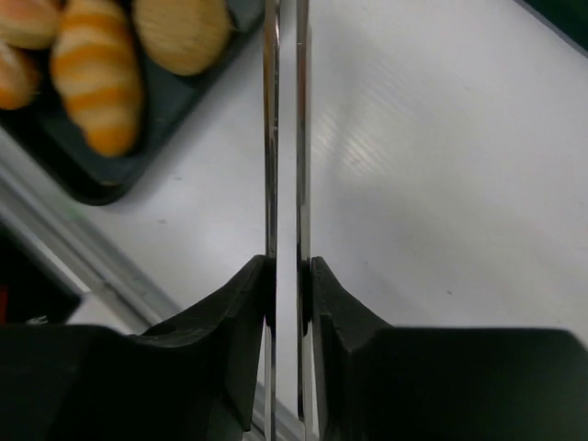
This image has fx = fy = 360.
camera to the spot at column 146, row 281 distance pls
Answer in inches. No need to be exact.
12in
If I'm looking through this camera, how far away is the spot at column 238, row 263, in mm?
289mm
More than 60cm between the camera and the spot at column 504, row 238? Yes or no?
No
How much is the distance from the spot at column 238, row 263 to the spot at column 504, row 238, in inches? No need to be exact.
8in
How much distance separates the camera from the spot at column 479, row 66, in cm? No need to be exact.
25cm
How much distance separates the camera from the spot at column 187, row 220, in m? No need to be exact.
0.29m
